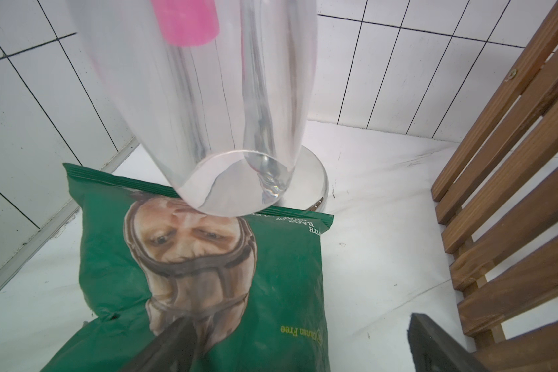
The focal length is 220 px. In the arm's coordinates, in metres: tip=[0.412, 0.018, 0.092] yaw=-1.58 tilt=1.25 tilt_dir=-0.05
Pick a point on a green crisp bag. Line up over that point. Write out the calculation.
Green crisp bag: pixel (253, 266)
Where the gripper would land: (278, 366)
Gap right in the image ≈ -0.021 m
Gap up in the image ≈ 0.039 m
Image right, in the arm's axes = (cos(yaw), sin(yaw)) = (cos(-1.58), sin(-1.58)) = (-0.009, -1.000)
Image up, in the arm's axes = (-sin(yaw), cos(yaw)) = (1.000, -0.009)
Move = gap right × image right + gap up × image up = -0.021 × (-0.009, -1.000) + 0.039 × (1.000, -0.009) = (0.039, 0.021) m
Target = tip + move = (0.412, 0.018) + (0.039, 0.021) = (0.451, 0.039) m
Length of the move = √(0.039² + 0.021²) = 0.044 m
Lined up to begin with (within 0.02 m)? 0.044 ≥ 0.02, so no
